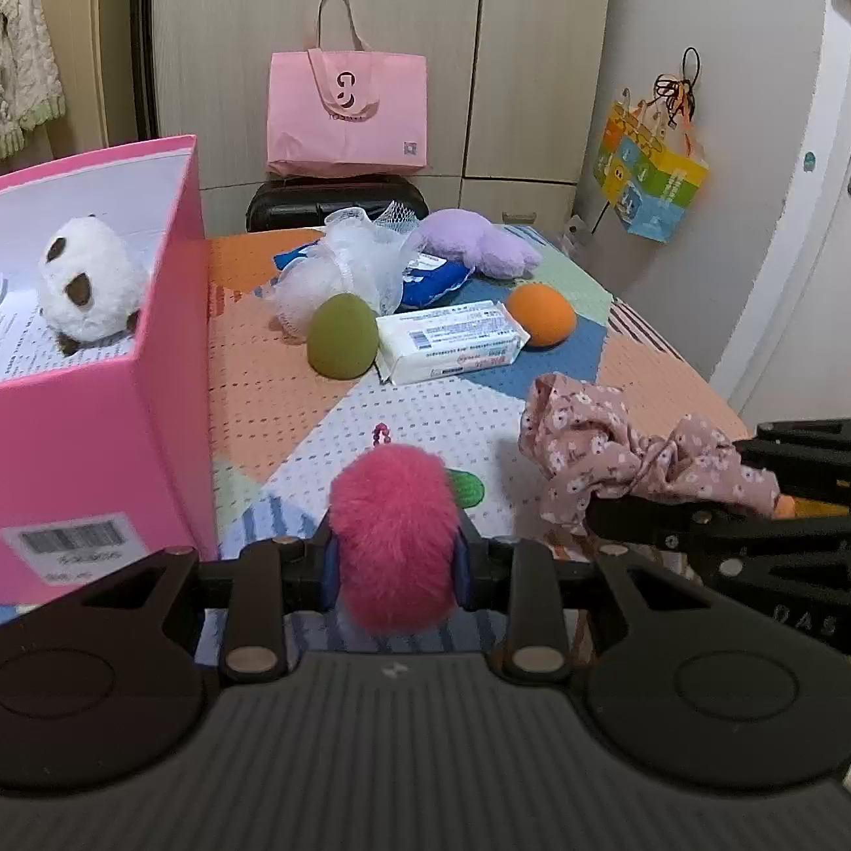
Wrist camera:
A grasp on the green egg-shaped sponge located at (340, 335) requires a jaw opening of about 40 mm.
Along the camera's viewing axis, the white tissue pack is 267 mm out.
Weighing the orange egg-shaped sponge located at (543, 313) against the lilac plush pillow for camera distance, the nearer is the orange egg-shaped sponge.
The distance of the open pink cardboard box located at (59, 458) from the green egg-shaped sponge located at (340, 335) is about 168 mm.
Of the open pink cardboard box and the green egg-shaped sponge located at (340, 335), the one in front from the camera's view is the open pink cardboard box.
